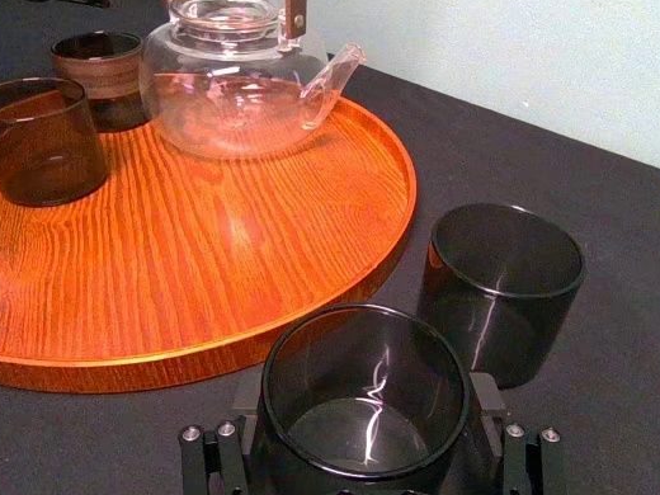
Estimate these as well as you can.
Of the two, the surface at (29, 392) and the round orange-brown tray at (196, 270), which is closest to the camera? the surface at (29, 392)
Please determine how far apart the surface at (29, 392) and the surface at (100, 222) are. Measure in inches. about 5 in
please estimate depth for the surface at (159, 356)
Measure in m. about 0.21 m
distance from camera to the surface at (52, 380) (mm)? about 212 mm
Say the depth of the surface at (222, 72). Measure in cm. about 33 cm
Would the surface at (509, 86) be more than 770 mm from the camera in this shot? no
